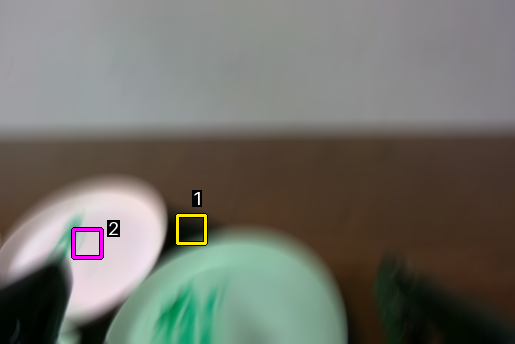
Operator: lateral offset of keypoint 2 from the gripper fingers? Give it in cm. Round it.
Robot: left 15 cm
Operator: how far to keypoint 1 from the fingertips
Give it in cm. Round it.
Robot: 29 cm
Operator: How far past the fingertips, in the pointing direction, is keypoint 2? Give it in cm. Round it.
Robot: 21 cm
